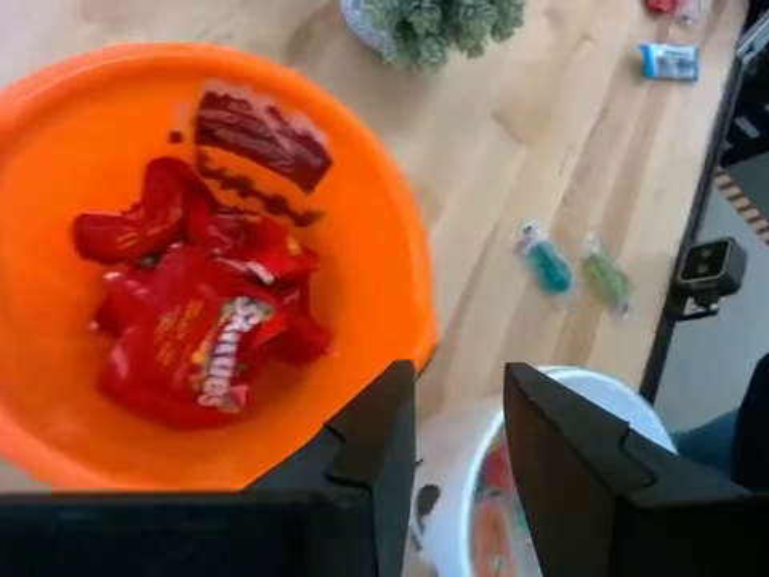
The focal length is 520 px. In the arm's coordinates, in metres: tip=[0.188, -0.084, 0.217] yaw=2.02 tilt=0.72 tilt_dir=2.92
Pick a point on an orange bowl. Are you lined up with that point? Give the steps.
Orange bowl: pixel (37, 159)
Spot straight below the gripper: (269, 391)
Offset right in the picture ≈ -0.099 m
Offset up in the picture ≈ 0.079 m
Picture right, in the arm's axes = (cos(yaw), sin(yaw)) = (cos(2.02), sin(2.02)) = (-0.434, 0.901)
Picture up, in the arm's axes = (-sin(yaw), cos(yaw)) = (-0.901, -0.434)
Move = offset right × picture right + offset up × picture up = -0.099 × (-0.434, 0.901) + 0.079 × (-0.901, -0.434) = (-0.028, -0.123) m
New position = tip + move = (0.188, -0.084) + (-0.028, -0.123) = (0.160, -0.207) m
Distance to move = √((-0.028)² + (-0.123)²) = 0.126 m
Lined up (within 0.02 m)? 0.126 ≥ 0.02, so no
